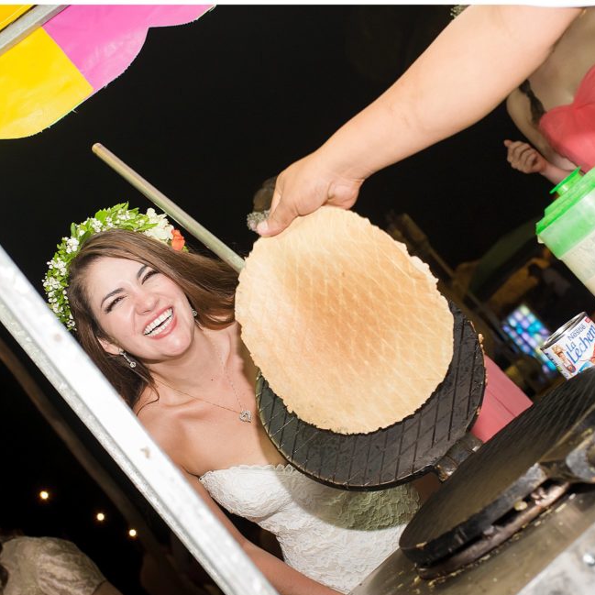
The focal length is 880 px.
Judging by the image, how wide do you think the round waffle @ column 344, row 322 is? Tell me briefly.
Answer: It measures about 20.3 cm.
I need to know which is nearer the camera, the round waffle @ column 344, row 322 or the flower crown @ column 90, row 229. Tell me briefly.
Answer: the round waffle
So how far is the flower crown @ column 90, row 229 from the hinged griddle plate @ column 512, row 464? Tell me briefly.
Answer: About 68.8 cm apart.
